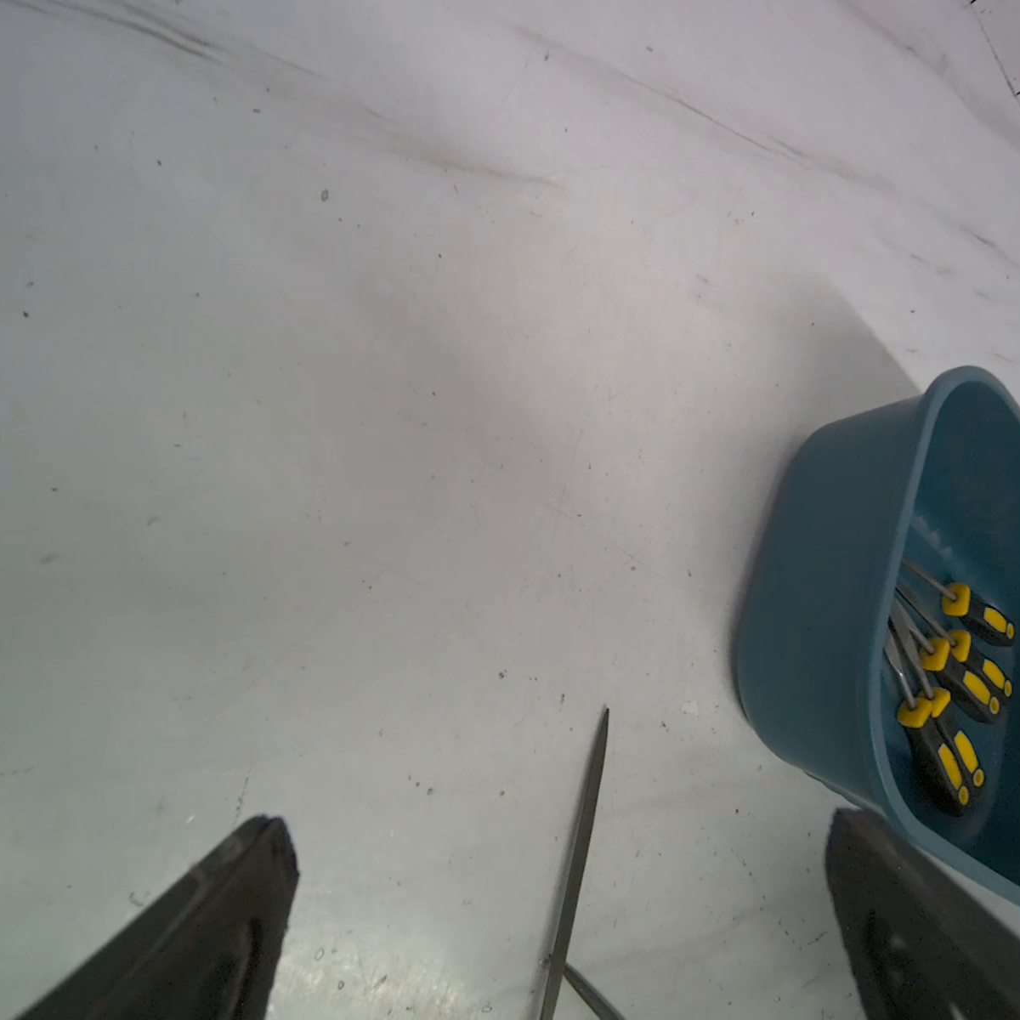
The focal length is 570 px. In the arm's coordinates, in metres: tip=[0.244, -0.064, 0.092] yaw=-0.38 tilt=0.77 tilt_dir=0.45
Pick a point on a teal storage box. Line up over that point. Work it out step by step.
Teal storage box: pixel (858, 501)
Going straight down, the gripper lands at: (385, 721)
Gap right in the image ≈ 0.155 m
Gap up in the image ≈ 0.062 m
Image right, in the arm's axes = (cos(yaw), sin(yaw)) = (cos(-0.38), sin(-0.38)) = (0.929, -0.371)
Image up, in the arm's axes = (-sin(yaw), cos(yaw)) = (0.371, 0.929)
Move = gap right × image right + gap up × image up = 0.155 × (0.929, -0.371) + 0.062 × (0.371, 0.929) = (0.167, 0.000) m
Goal = tip + move = (0.244, -0.064) + (0.167, 0.000) = (0.411, -0.064) m
Distance to move = √(0.167² + 0.000²) = 0.167 m
Already lined up (within 0.02 m)? 0.167 ≥ 0.02, so no
